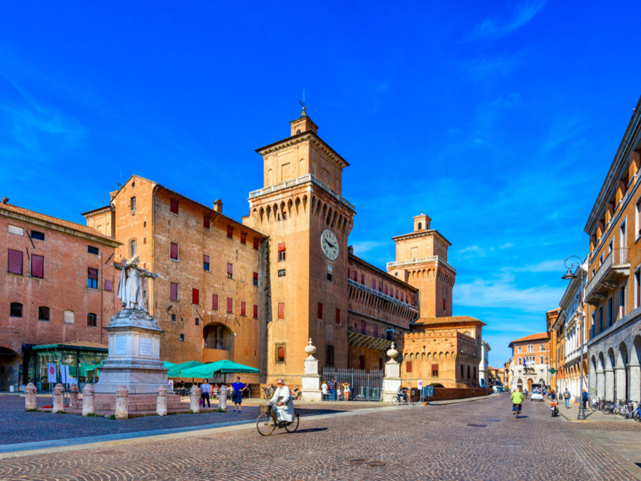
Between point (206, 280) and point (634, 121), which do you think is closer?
point (634, 121)

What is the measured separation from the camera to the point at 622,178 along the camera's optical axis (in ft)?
91.8

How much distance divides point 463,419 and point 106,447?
1580cm

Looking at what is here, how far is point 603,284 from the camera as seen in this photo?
1099 inches

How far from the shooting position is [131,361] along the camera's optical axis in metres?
19.2

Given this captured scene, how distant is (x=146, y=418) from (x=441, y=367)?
56.0 m

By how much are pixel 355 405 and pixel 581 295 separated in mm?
21236

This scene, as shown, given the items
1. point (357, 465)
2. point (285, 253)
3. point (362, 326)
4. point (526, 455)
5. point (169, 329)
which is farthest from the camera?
point (362, 326)

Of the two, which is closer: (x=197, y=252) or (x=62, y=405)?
(x=62, y=405)

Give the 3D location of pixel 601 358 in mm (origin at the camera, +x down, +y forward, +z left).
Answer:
(7108, 32238, -16995)

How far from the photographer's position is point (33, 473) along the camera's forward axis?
8523mm

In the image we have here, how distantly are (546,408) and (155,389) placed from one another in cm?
3070

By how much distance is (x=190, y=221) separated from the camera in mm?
42834

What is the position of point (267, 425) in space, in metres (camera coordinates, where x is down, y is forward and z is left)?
(5.11, 14.44, 1.46)

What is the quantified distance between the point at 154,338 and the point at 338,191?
36449mm

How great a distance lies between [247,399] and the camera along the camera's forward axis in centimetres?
3902

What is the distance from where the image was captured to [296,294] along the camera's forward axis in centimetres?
4755

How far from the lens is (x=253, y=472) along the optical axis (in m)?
8.98

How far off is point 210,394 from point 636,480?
28355 millimetres

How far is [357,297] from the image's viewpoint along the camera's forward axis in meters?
60.4

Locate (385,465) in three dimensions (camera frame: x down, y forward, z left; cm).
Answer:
(429, 1005, -124)

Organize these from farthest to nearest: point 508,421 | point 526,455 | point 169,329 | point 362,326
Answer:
point 362,326, point 169,329, point 508,421, point 526,455

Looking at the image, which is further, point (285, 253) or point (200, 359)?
point (285, 253)
